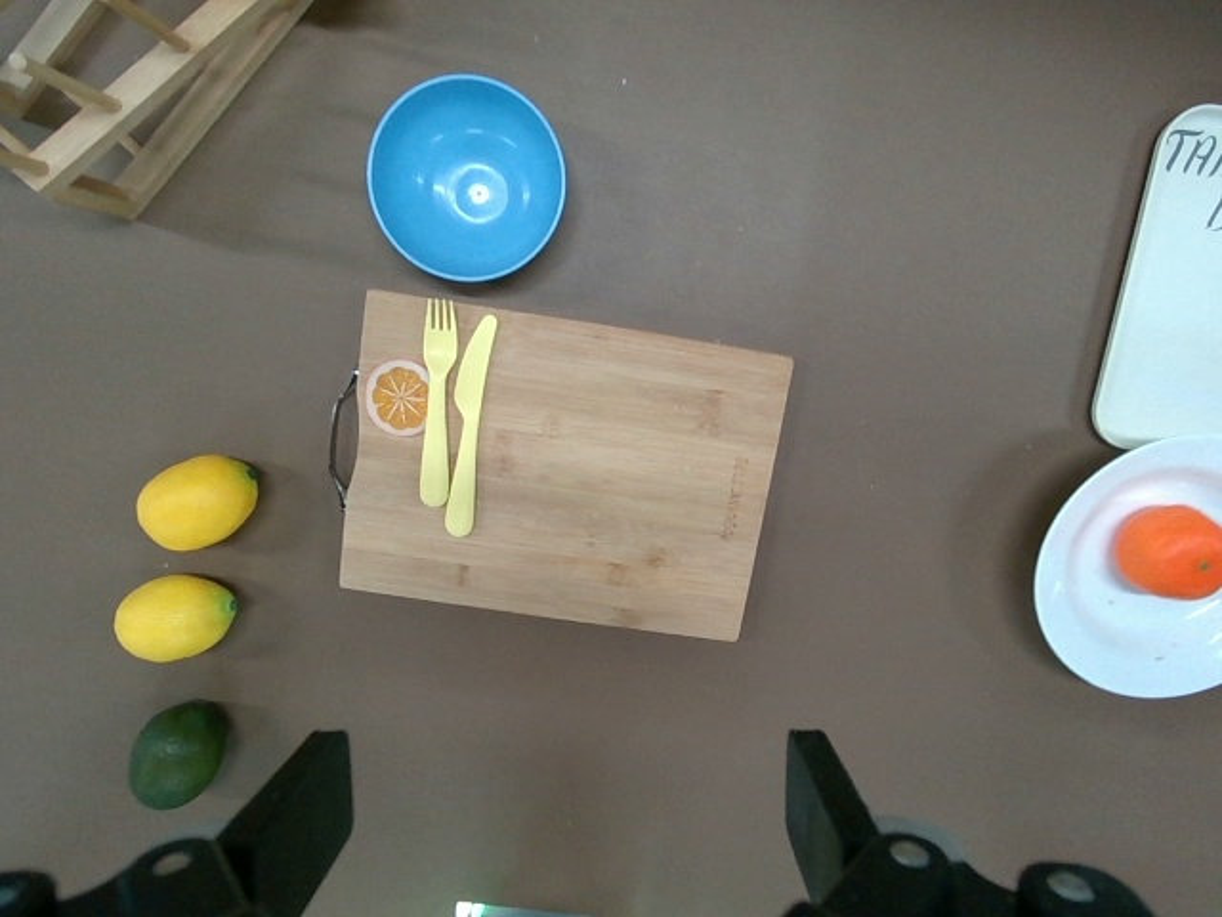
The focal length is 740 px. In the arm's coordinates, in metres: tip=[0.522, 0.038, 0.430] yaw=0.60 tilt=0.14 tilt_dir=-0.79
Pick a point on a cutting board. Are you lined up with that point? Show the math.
Cutting board: pixel (625, 440)
Spot straight below the gripper: (590, 427)
Offset right in the picture ≈ 0.027 m
Offset up in the picture ≈ -0.010 m
Picture right, in the arm's axes = (cos(yaw), sin(yaw)) = (cos(0.60), sin(0.60)) = (0.825, 0.565)
Picture up, in the arm's axes = (-sin(yaw), cos(yaw)) = (-0.565, 0.825)
Move = offset right × picture right + offset up × picture up = 0.027 × (0.825, 0.565) + (-0.010) × (-0.565, 0.825) = (0.028, 0.007) m
Target = tip + move = (0.522, 0.038) + (0.028, 0.007) = (0.550, 0.045) m
Distance to move = √(0.028² + 0.007²) = 0.029 m
Lined up (within 0.02 m)? 0.029 ≥ 0.02, so no
